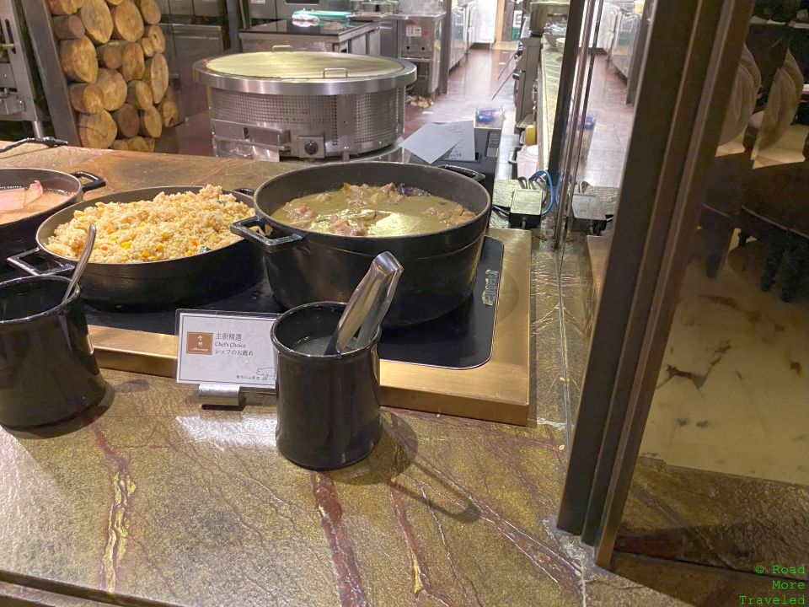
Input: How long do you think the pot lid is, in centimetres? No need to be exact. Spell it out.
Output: fifty-six centimetres
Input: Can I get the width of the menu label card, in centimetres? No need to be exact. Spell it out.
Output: eleven centimetres
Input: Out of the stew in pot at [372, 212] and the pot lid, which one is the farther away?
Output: the pot lid
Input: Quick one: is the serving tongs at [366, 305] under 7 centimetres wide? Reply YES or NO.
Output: YES
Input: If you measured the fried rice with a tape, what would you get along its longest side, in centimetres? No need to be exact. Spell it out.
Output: twenty-nine centimetres
